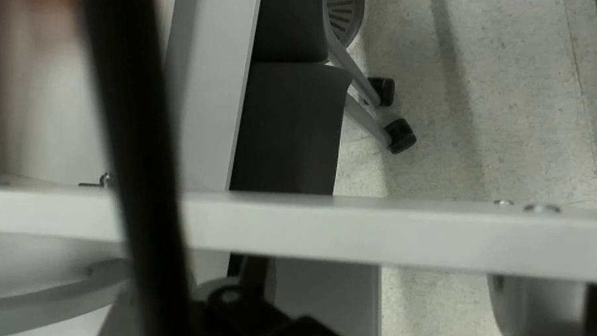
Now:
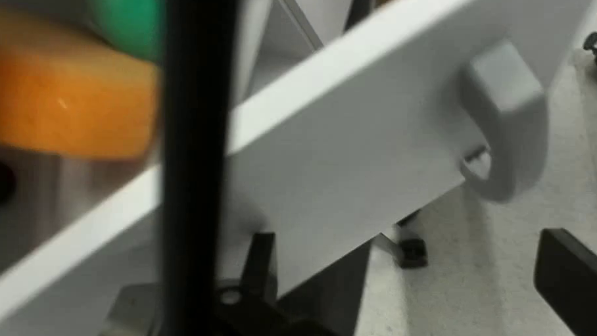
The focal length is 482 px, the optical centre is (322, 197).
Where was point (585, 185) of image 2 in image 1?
[559, 50]
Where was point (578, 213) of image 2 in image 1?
[552, 80]
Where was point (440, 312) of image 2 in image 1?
[420, 193]
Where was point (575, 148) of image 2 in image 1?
[549, 13]
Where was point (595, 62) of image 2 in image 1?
out of view
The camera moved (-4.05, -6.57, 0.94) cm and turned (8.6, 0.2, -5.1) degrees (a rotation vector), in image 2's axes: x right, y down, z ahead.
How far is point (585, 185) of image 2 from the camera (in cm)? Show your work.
In image 1: (559, 50)
Lens distortion: small
Without the rotation = (559, 50) rotated by (-8.6, -0.2, 5.1) degrees = (558, 147)
Disparity in y = 147 - 185 = -38 px
Pixels from centre = 147 - 197 = -50 px
Depth = (focal length * move down - pixels from centre * move ahead) / disparity = (482 * (-6.57) - (-50) * 0.94) / (-38) = (-3166.74 - (-47)) / (-38) = -3119.74 / (-38) = 82.1 cm
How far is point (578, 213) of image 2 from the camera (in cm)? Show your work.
In image 1: (552, 80)
Lens distortion: small
Without the rotation = (552, 80) rotated by (-8.6, -0.2, 5.1) degrees = (551, 175)
Disparity in y = 175 - 213 = -38 px
Pixels from centre = 175 - 197 = -22 px
Depth = (focal length * move down - pixels from centre * move ahead) / disparity = (482 * (-6.57) - (-22) * 0.94) / (-38) = (-3166.74 - (-20.68)) / (-38) = -3146.06 / (-38) = 82.8 cm
